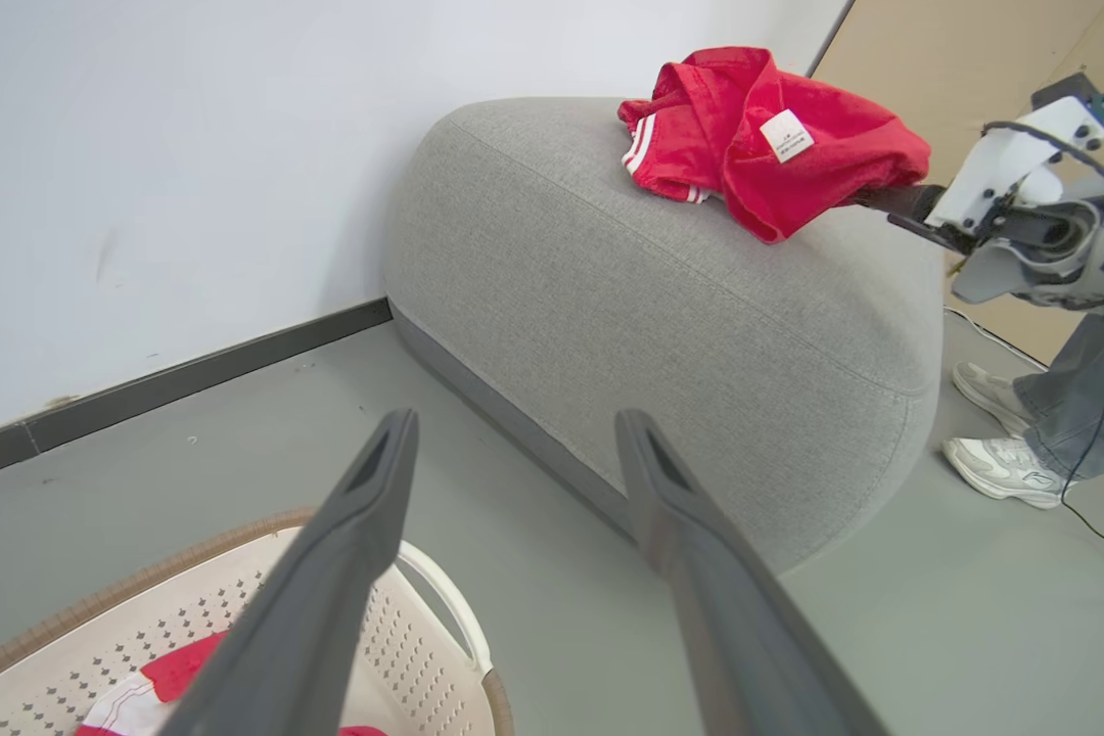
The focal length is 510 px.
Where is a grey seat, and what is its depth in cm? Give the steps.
Pixel: (593, 303)
Edges: (394, 215), (921, 446)
Size in the image = √((921 - 394)² + (446 - 215)²) = 575 px
Physical size ≈ 53.7 cm
Distance from the camera = focal length × physical size / size in the image = 510 × 53.7 / 575 = 47.6 cm
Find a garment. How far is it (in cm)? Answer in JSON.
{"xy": [702, 154], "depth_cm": 41.5}
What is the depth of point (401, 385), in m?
0.684
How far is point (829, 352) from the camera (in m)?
0.369
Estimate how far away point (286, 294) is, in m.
0.601
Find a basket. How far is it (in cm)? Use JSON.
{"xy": [425, 691], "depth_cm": 35.4}
